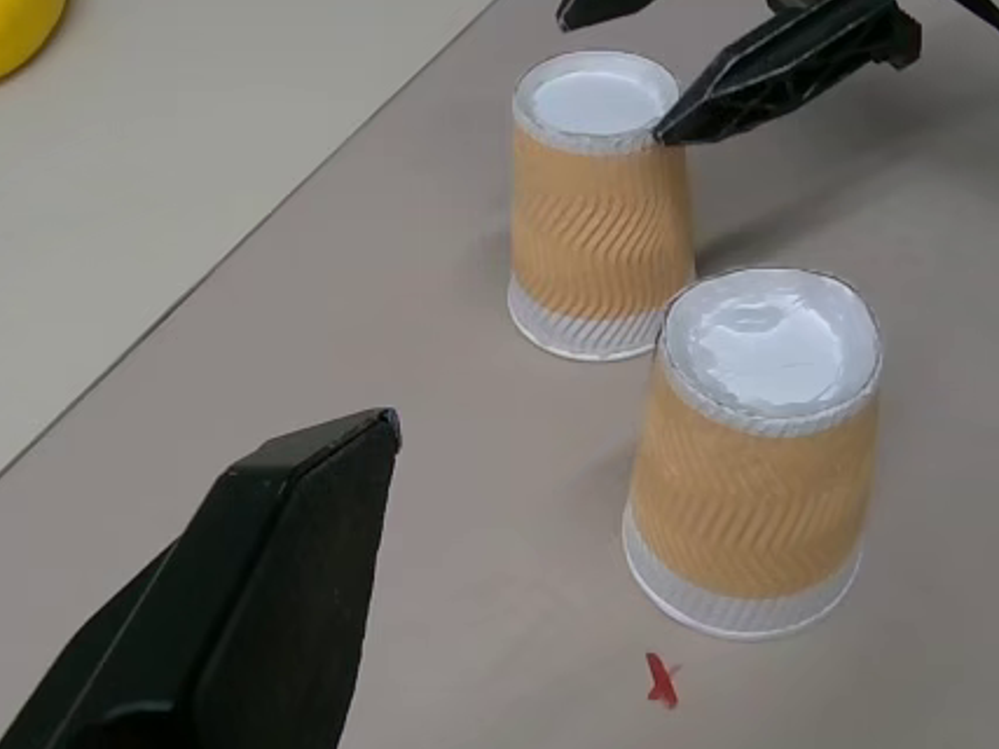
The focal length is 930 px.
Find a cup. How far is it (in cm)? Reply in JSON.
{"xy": [604, 235], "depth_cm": 28.8}
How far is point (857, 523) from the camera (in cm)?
23.8
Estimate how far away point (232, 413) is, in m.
0.307
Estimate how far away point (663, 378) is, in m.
0.213
